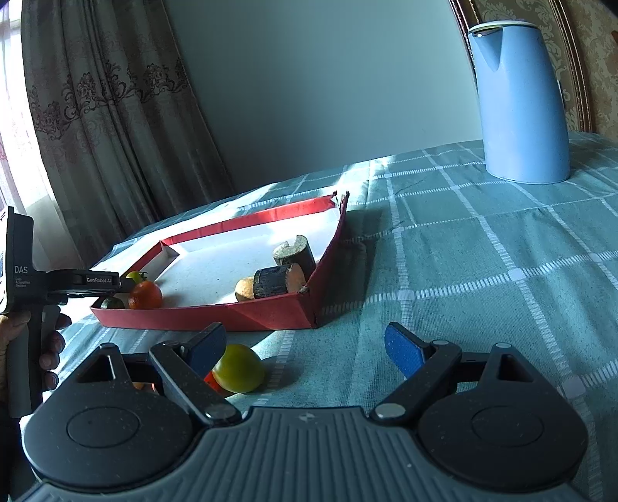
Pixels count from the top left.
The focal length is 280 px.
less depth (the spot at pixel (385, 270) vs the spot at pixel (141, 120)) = spot at pixel (385, 270)
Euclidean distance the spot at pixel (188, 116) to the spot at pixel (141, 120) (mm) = 325
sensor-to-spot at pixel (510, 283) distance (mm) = 173
